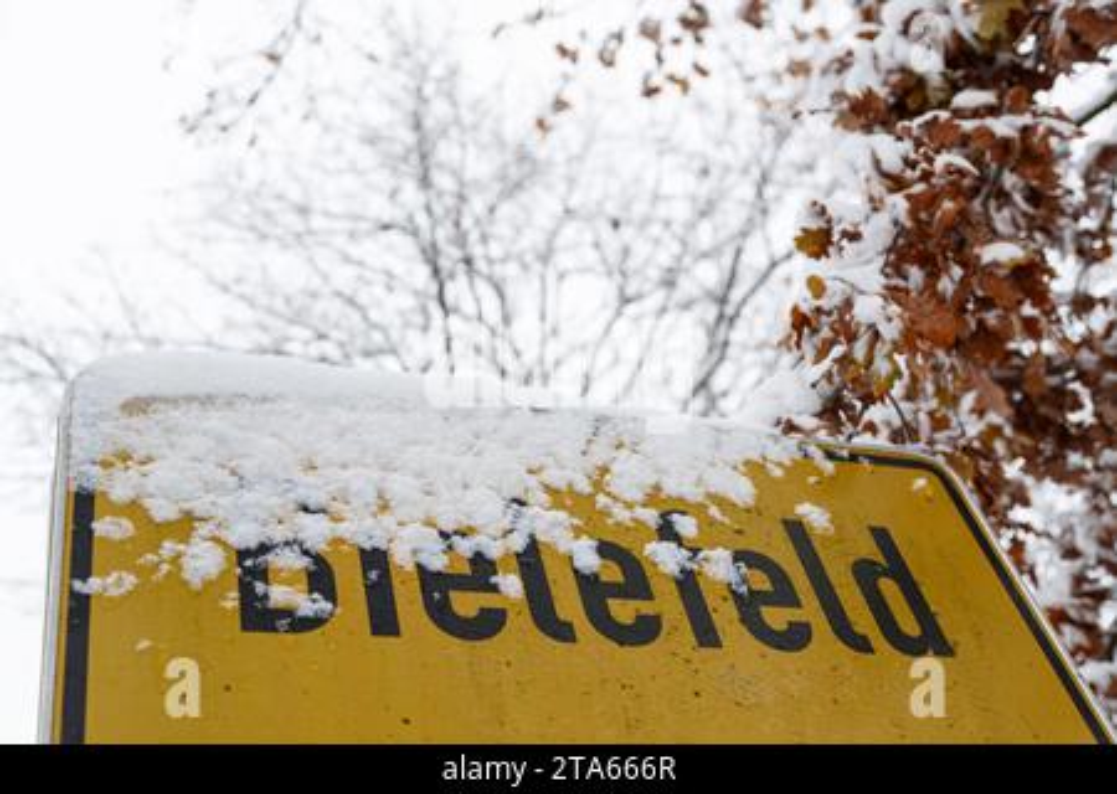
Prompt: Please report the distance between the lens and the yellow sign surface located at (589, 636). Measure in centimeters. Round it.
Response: 168 cm or so.

